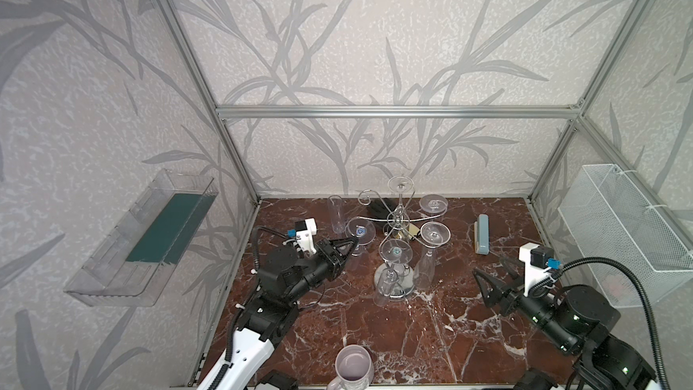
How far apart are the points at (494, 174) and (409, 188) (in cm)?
58.0
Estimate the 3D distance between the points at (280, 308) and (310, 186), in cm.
77.5
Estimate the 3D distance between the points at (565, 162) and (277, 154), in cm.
108.2
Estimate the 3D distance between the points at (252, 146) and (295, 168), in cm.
17.4
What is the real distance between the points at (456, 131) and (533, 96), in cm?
26.2
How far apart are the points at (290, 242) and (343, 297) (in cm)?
37.9
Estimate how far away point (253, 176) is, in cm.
118.9
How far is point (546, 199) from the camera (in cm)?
121.2
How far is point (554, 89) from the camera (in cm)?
93.6
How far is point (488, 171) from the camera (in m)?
1.200
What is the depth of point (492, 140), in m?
1.079
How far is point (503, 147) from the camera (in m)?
1.108
